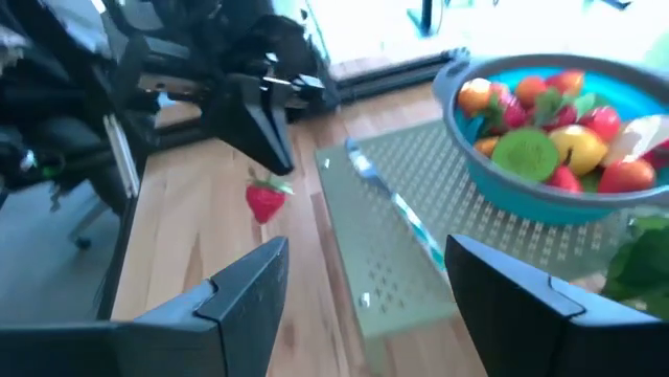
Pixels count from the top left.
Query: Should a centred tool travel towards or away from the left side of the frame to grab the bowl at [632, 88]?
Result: away from
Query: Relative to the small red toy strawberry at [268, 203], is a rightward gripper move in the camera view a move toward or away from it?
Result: away from
